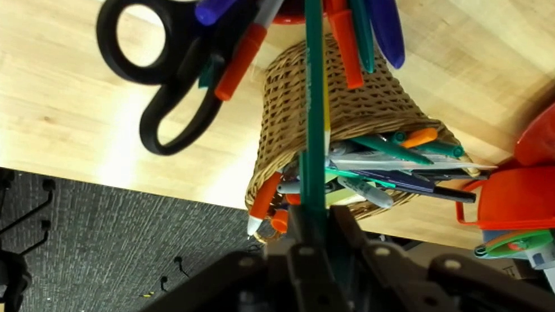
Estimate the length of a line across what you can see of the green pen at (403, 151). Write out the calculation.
Real span: about 4.8 cm
Edges: (362, 136), (433, 163)
Span in the image = sqrt((433 - 362)^2 + (163 - 136)^2) = 76 px
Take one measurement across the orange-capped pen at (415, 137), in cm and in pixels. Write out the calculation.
Real span: about 2.5 cm
Edges: (400, 143), (437, 131)
Span in the image = sqrt((437 - 400)^2 + (143 - 131)^2) = 39 px
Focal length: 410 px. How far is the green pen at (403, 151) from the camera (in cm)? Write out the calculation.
Distance = focal length * real span / span in the image = 410 * 4.8 / 76 = 25.9 cm
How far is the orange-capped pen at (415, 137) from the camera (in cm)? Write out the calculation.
Distance = focal length * real span / span in the image = 410 * 2.5 / 39 = 26.3 cm
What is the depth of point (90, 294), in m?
4.138
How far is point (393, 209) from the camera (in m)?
0.720
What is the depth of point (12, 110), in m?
0.379
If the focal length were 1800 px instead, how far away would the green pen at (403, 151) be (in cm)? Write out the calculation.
Distance = focal length * real span / span in the image = 1800 * 4.8 / 76 = 113.7 cm
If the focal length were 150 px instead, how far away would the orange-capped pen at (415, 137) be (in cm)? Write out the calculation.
Distance = focal length * real span / span in the image = 150 * 2.5 / 39 = 9.6 cm
